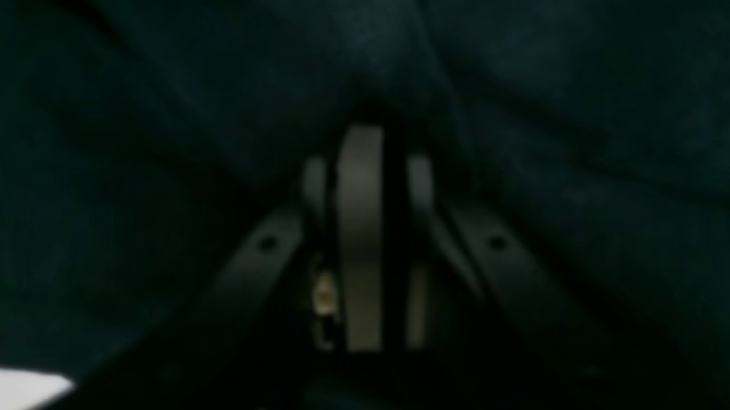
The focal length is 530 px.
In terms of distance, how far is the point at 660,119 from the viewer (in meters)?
0.101

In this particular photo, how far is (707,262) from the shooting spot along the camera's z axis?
0.104 m

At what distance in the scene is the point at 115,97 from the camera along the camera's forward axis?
119mm

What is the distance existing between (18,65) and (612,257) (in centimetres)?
13.6

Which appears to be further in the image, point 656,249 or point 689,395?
point 656,249

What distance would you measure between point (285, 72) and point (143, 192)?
0.144 feet

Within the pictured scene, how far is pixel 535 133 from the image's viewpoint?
10.5 centimetres

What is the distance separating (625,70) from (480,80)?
2.8 cm

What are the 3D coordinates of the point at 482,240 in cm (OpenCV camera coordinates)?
(1.8, 0.5, 7.9)

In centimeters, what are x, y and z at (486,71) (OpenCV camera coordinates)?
(2.4, -2.7, 10.3)

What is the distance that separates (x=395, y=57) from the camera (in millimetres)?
105

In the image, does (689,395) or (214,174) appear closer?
(689,395)

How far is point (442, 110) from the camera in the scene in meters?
0.105

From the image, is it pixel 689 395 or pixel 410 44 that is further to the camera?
pixel 410 44

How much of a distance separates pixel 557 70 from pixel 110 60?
96 millimetres

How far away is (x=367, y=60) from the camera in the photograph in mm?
107

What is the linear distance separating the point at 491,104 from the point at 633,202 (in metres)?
0.035

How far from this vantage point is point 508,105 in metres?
0.104

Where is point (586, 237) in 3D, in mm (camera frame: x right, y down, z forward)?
(45, 7, 106)

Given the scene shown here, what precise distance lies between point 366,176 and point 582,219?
0.152ft

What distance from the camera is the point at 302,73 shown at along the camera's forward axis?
110 millimetres
